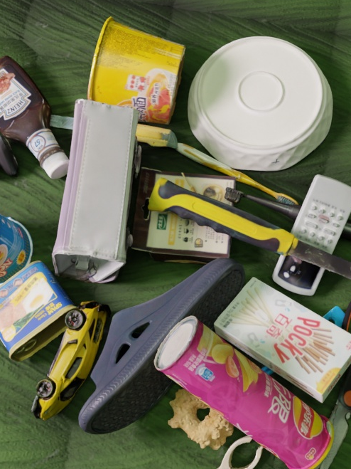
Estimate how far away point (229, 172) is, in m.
0.876
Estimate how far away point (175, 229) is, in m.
0.825
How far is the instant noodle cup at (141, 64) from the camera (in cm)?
88.5
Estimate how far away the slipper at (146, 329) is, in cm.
78.9
